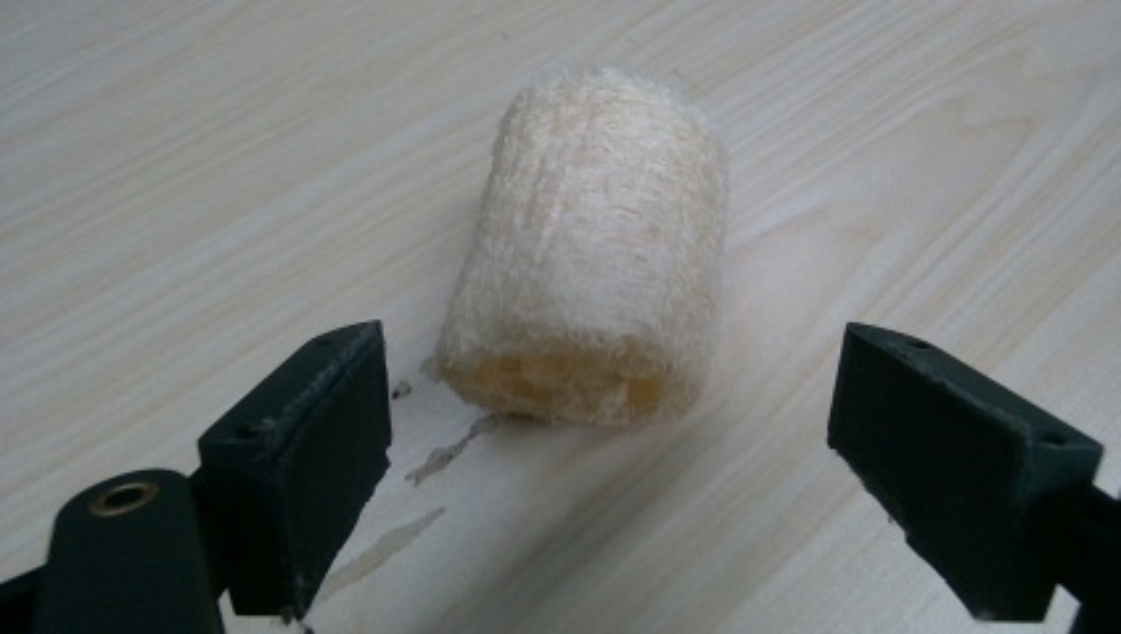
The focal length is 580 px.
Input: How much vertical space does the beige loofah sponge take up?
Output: The beige loofah sponge rises 6.3 centimeters from the table.
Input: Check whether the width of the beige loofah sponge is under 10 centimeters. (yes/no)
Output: yes
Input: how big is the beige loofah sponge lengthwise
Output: The longest visible dimension of the beige loofah sponge is 8.5 centimeters.
